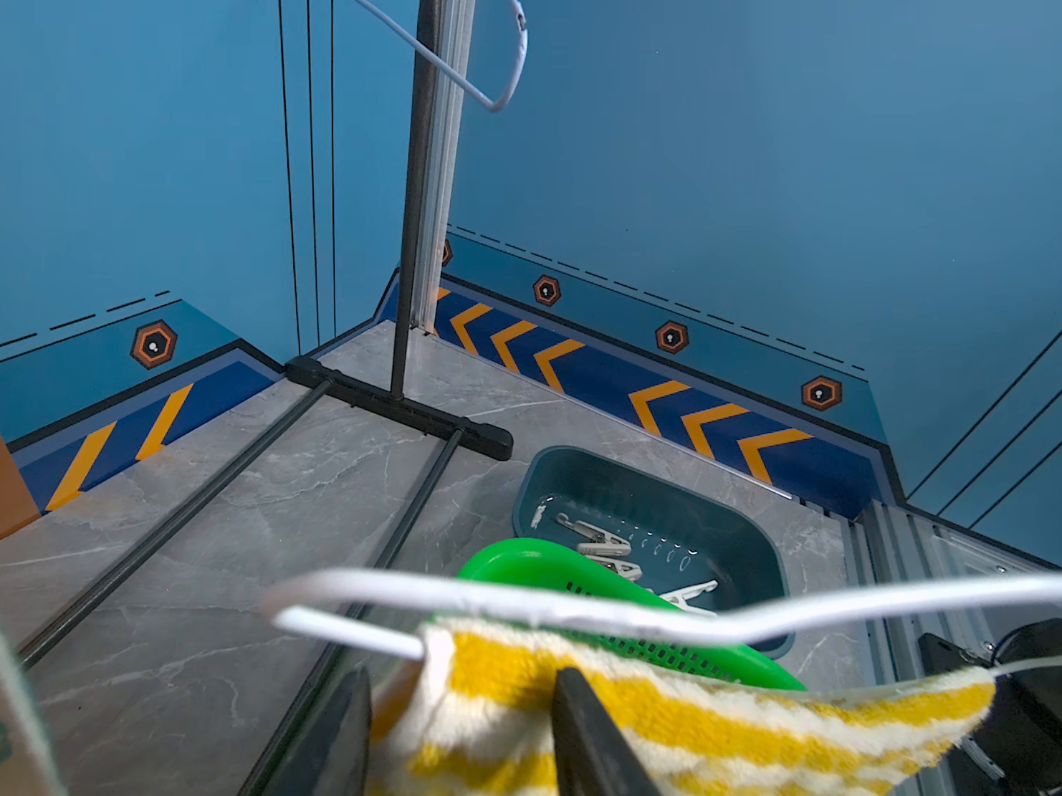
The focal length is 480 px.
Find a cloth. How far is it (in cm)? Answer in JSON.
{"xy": [764, 765], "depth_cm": 10.5}
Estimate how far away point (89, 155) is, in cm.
36.8
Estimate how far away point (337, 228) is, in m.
0.645
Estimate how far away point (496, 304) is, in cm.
82.1
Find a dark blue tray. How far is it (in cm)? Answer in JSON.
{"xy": [697, 542], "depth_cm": 52.1}
